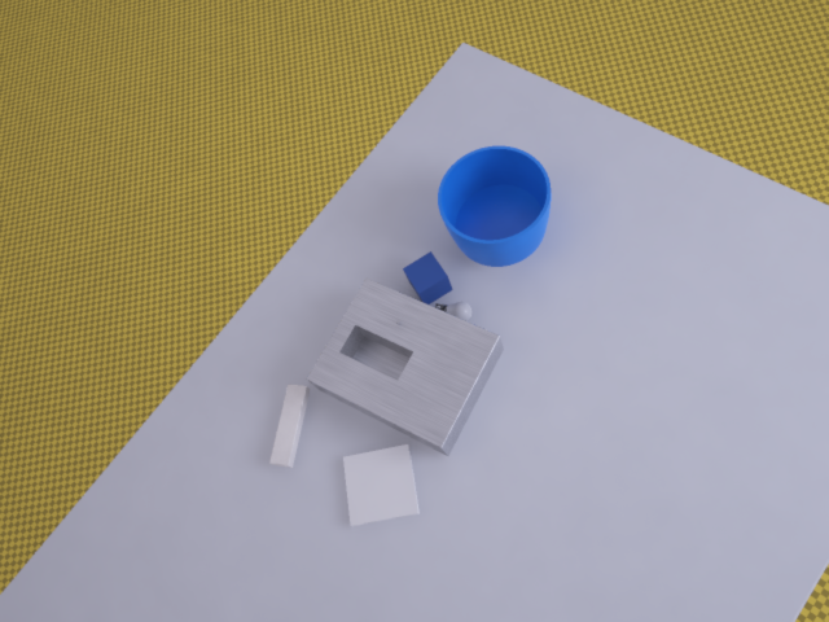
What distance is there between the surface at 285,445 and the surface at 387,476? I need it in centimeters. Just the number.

10.0

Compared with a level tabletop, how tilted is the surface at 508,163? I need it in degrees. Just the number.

85

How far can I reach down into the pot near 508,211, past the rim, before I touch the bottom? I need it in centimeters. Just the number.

5.4

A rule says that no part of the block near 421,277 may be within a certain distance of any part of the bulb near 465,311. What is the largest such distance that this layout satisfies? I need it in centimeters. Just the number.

0.8

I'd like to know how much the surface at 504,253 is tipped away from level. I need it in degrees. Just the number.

85

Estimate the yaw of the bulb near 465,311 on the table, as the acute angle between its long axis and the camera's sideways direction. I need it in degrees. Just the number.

11

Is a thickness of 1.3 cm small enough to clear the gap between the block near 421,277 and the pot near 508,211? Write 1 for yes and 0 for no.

1

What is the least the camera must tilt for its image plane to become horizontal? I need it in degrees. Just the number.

26

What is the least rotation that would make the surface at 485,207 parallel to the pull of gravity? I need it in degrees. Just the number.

90

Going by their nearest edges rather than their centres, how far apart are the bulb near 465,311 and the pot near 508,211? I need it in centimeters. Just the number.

4.4

